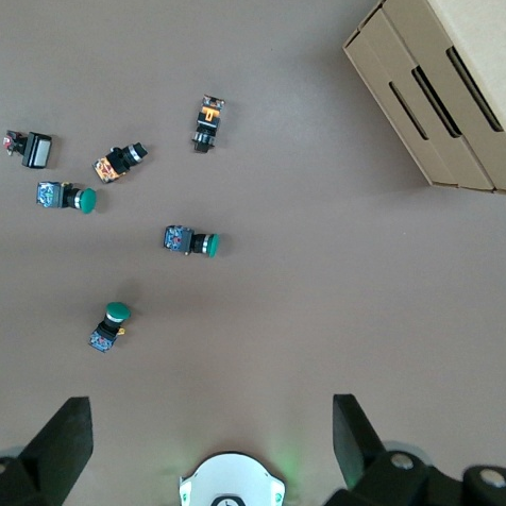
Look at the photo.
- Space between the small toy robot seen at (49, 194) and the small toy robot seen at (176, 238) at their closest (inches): 4
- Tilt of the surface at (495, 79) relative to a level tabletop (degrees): 0
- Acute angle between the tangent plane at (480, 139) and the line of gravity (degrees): 0
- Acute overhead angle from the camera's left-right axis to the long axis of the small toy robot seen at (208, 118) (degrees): 74
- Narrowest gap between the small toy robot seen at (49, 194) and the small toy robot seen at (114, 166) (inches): 1
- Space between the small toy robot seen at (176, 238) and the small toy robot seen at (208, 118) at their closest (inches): 4
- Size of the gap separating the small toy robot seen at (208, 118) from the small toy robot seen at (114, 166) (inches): 3
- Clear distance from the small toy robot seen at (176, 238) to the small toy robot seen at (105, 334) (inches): 5
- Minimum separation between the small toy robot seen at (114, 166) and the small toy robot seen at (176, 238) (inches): 4
